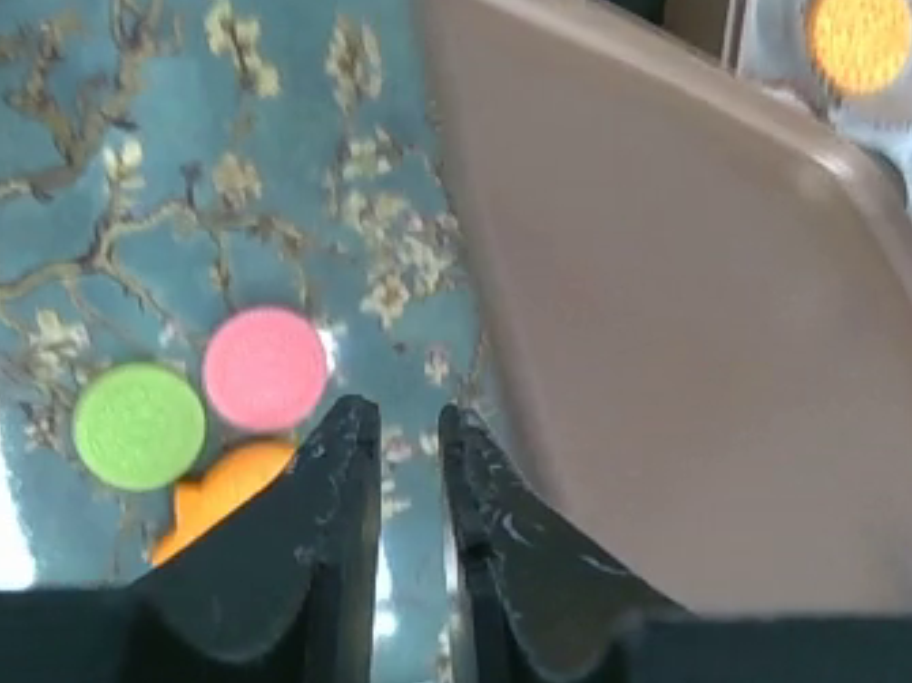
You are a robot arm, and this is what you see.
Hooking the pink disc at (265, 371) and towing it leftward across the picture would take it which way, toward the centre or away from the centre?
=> Away from the centre.
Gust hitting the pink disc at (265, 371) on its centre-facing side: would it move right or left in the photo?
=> Left.
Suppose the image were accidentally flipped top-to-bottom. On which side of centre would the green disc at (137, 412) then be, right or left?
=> Left.
